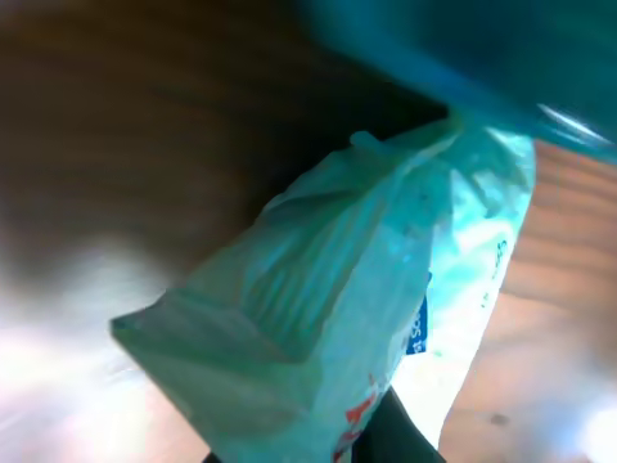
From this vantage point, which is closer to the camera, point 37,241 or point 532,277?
point 37,241

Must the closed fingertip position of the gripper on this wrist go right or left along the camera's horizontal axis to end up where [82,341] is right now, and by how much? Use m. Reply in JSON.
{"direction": "left", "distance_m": 0.048}

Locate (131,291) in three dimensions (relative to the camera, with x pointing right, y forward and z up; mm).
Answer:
(-37, 88, -13)

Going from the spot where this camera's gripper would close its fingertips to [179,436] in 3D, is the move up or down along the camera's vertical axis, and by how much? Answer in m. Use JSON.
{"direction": "down", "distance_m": 0.023}

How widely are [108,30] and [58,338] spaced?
6.2cm

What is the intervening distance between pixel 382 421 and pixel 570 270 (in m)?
0.12

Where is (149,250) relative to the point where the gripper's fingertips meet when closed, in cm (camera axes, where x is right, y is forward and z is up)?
(-3.2, -0.8, 3.0)

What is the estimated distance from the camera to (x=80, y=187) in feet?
0.24

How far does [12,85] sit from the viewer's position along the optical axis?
2.45 inches

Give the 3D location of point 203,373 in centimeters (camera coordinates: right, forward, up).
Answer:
(-1.6, 6.2, -2.1)

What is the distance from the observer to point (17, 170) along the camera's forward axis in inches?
2.69

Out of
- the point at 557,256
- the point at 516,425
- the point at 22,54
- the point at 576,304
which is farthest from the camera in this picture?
the point at 516,425

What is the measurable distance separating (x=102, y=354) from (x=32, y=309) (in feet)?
0.06

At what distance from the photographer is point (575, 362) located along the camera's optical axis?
0.20 m

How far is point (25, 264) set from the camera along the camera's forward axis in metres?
0.08

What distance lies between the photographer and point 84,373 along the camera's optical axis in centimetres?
9.3

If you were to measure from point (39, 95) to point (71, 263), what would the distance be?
0.103 ft

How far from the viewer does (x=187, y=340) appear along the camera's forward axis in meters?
0.07

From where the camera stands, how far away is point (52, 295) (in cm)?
8.1

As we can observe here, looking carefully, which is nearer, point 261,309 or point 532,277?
point 261,309

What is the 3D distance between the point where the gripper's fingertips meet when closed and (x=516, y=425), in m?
0.17

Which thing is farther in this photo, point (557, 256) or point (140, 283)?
point (557, 256)

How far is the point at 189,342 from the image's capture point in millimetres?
65

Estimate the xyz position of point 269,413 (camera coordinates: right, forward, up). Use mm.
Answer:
(-6, 60, -26)

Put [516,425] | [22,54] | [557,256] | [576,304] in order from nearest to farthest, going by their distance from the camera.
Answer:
1. [22,54]
2. [557,256]
3. [576,304]
4. [516,425]

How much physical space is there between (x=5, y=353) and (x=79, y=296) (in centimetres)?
1.9
